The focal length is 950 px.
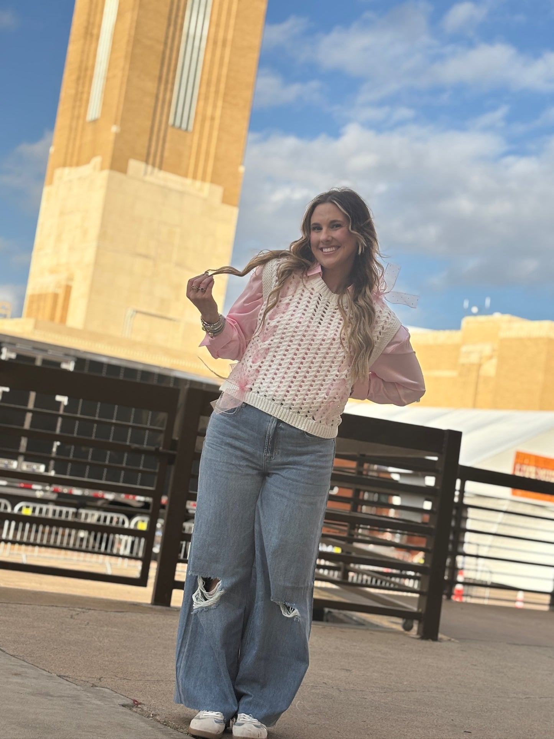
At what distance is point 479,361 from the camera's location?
51.4m

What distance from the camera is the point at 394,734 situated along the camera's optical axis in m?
3.32

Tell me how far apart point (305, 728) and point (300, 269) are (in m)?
1.57

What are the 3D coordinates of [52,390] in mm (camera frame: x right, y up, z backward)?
(-1295, -124, -5465)

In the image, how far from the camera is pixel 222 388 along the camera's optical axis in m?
3.16

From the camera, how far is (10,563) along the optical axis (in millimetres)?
5461

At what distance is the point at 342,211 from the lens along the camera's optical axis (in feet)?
10.3

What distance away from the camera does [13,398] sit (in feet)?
54.6

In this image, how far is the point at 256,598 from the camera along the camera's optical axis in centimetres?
304

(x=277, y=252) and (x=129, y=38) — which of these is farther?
(x=129, y=38)

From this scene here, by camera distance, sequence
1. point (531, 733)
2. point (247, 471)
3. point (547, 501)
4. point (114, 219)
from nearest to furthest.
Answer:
point (247, 471) < point (531, 733) < point (547, 501) < point (114, 219)

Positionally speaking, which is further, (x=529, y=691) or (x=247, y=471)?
(x=529, y=691)

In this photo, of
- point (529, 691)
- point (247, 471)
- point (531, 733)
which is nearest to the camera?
point (247, 471)

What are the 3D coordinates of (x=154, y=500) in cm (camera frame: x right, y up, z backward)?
(-76, -82, -590)

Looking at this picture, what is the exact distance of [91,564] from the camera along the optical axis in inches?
453

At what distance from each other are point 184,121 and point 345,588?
1920 inches

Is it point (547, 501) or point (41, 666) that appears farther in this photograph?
point (547, 501)

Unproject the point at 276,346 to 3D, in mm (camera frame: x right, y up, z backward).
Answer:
(-1, 76, -3076)

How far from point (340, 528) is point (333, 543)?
1.75m

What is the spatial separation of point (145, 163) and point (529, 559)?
39399mm

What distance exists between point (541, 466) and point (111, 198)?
37.5 metres

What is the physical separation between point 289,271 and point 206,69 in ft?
174

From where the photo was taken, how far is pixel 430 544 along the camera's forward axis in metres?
5.93
